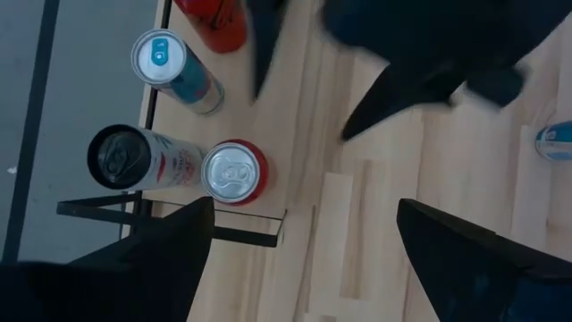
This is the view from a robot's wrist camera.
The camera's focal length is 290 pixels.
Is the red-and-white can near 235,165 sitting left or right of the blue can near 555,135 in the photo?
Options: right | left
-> left
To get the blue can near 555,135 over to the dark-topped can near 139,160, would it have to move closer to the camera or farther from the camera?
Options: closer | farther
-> closer
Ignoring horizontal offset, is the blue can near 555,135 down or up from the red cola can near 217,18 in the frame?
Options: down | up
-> down
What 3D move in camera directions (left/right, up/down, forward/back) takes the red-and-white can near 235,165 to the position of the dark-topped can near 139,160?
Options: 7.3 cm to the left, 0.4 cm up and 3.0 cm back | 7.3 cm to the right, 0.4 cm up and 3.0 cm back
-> 7.3 cm to the left, 0.4 cm up and 3.0 cm back
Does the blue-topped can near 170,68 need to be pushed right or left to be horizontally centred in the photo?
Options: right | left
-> right
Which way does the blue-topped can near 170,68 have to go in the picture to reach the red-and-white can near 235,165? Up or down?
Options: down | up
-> down
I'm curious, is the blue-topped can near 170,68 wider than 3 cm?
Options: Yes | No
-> Yes
